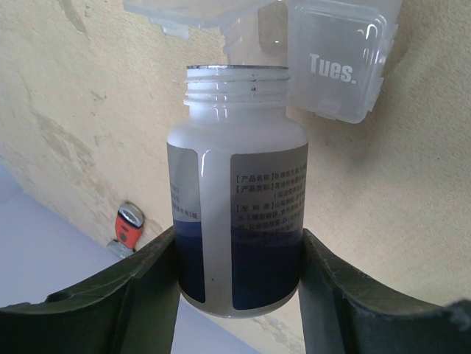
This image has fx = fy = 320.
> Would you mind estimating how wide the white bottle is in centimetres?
Around 4.6 centimetres, I'd say.
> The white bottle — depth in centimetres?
Looks like 9.4 centimetres.
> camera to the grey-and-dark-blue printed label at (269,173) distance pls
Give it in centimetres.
I'd estimate 9.7 centimetres.
